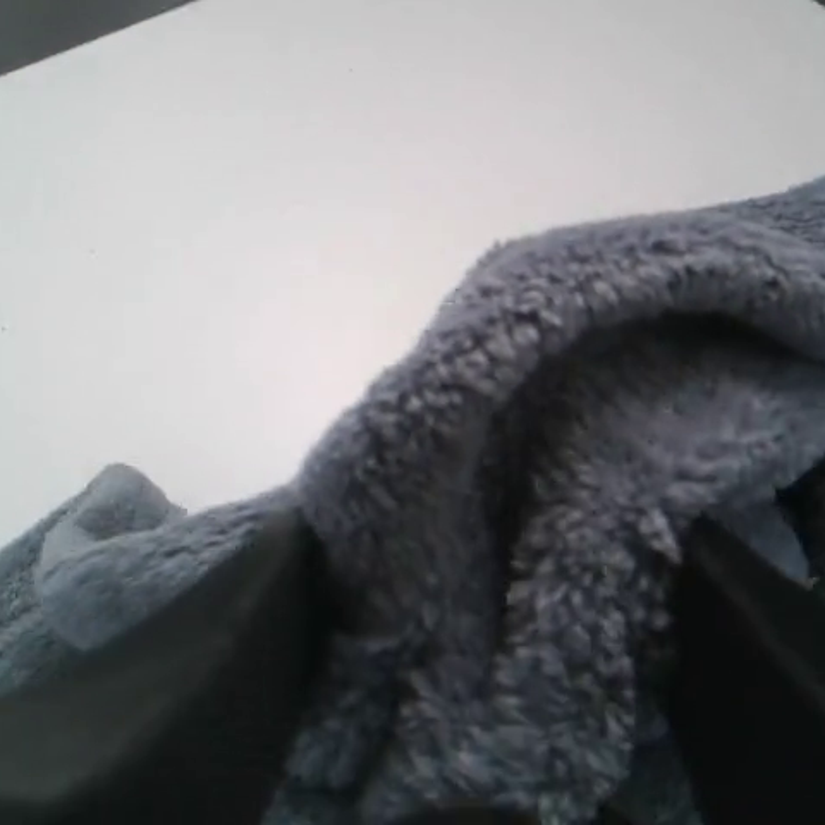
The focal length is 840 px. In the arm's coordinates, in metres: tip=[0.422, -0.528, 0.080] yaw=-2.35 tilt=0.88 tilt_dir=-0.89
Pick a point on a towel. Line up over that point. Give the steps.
Towel: at (621, 397)
Where the gripper would land: (491, 599)
Error right in the picture ≈ 0.013 m
Error up in the picture ≈ 0.020 m
Picture right, in the arm's axes = (cos(yaw), sin(yaw)) = (cos(-2.35), sin(-2.35)) = (-0.703, -0.711)
Picture up, in the arm's axes = (-sin(yaw), cos(yaw)) = (0.711, -0.703)
Move = error right × picture right + error up × picture up = 0.013 × (-0.703, -0.711) + 0.020 × (0.711, -0.703) = (0.005, -0.023) m
New position = tip + move = (0.422, -0.528) + (0.005, -0.023) = (0.427, -0.551) m
Distance to move = √(0.005² + (-0.023)²) = 0.024 m
Lined up before the move (within 0.02 m)? 0.024 ≥ 0.02, so no
